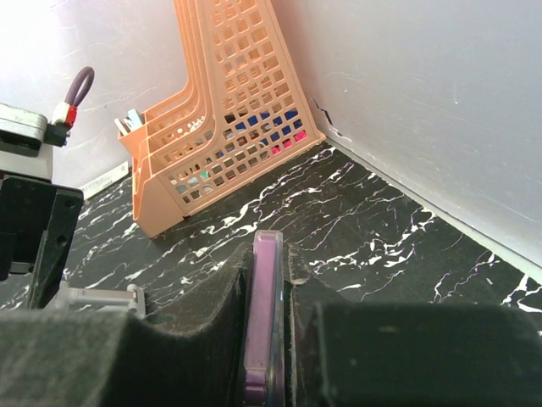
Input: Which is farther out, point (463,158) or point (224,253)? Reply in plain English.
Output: Comparing how far point (463,158) and point (224,253) are from the camera, the farther is point (224,253).
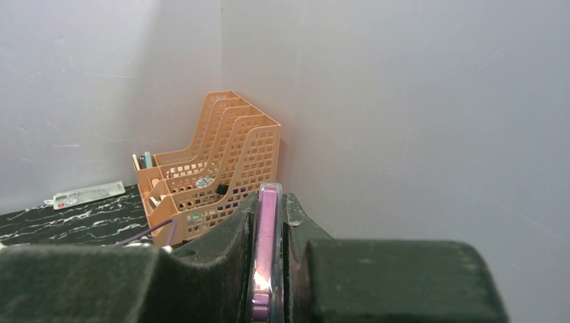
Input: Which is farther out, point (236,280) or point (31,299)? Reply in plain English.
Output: Comparing how far point (236,280) and point (31,299) are from the camera, the farther is point (236,280).
